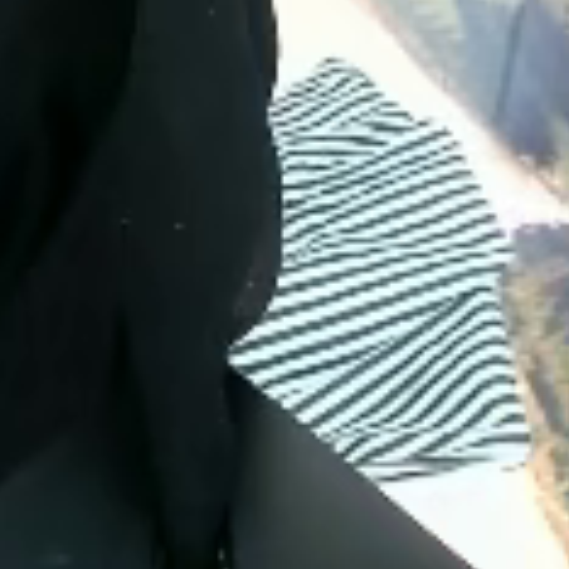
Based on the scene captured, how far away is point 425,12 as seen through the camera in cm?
71.4

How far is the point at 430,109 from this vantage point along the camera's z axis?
0.664 metres

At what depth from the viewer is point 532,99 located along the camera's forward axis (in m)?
0.671

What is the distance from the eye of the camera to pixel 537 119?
26.06 inches

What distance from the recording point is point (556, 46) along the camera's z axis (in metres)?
0.698

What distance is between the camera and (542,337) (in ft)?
1.878

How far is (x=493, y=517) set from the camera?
512 mm

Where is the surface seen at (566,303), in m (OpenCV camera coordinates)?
(0.143, 0.010, 0.586)

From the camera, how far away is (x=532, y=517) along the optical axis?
51.3 centimetres

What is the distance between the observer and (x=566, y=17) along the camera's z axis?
28.07 inches
